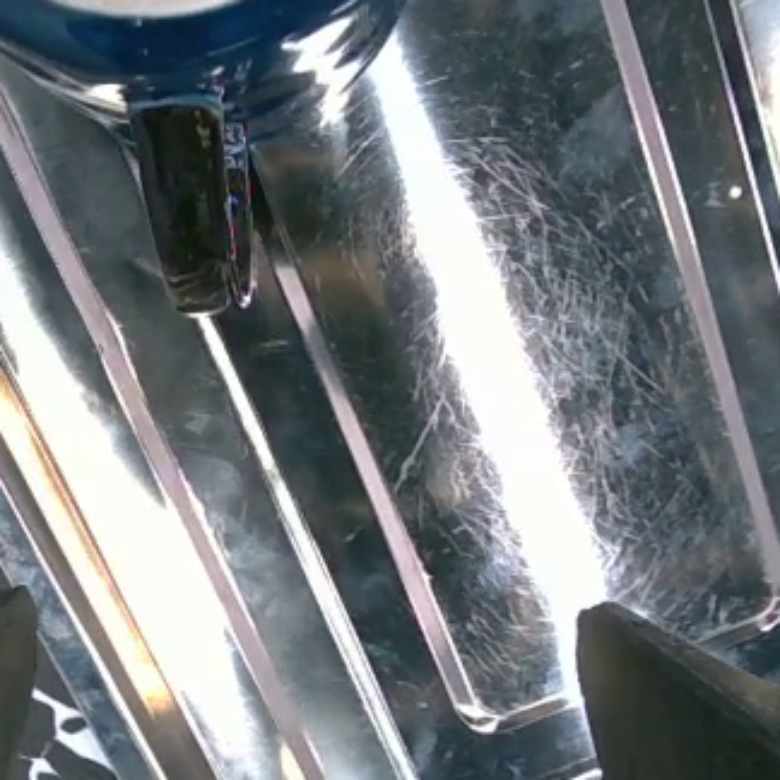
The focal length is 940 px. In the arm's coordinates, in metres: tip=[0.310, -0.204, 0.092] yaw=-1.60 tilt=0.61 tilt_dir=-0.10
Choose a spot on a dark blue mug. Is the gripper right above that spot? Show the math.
Dark blue mug: at (188, 25)
Where the gripper would land: (298, 494)
Error right in the picture ≈ -0.017 m
Error up in the picture ≈ 0.085 m
Picture right, in the arm's axes = (cos(yaw), sin(yaw)) = (cos(-1.60), sin(-1.60)) = (-0.029, -1.000)
Picture up, in the arm's axes = (-sin(yaw), cos(yaw)) = (1.000, -0.029)
Move = error right × picture right + error up × picture up = -0.017 × (-0.029, -1.000) + 0.085 × (1.000, -0.029) = (0.085, 0.015) m
Target = tip + move = (0.310, -0.204) + (0.085, 0.015) = (0.395, -0.189) m
Length of the move = √(0.085² + 0.015²) = 0.086 m
Lined up (within 0.02 m)? 0.086 ≥ 0.02, so no
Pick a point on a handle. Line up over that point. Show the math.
Handle: at (193, 157)
Where the gripper would land: (298, 494)
Error right in the picture ≈ -0.018 m
Error up in the picture ≈ 0.070 m
Picture right, in the arm's axes = (cos(yaw), sin(yaw)) = (cos(-1.60), sin(-1.60)) = (-0.029, -1.000)
Picture up, in the arm's axes = (-sin(yaw), cos(yaw)) = (1.000, -0.029)
Move = error right × picture right + error up × picture up = -0.018 × (-0.029, -1.000) + 0.070 × (1.000, -0.029) = (0.071, 0.016) m
Target = tip + move = (0.310, -0.204) + (0.071, 0.016) = (0.381, -0.188) m
Length of the move = √(0.071² + 0.016²) = 0.073 m
Lined up before the move (within 0.02 m)? 0.073 ≥ 0.02, so no
